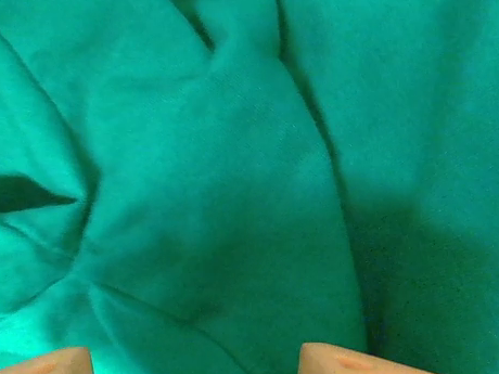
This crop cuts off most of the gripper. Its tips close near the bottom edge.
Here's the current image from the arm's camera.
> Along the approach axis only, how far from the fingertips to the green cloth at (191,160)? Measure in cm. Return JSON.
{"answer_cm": 3.6}
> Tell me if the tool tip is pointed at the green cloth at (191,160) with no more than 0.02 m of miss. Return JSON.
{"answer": false}
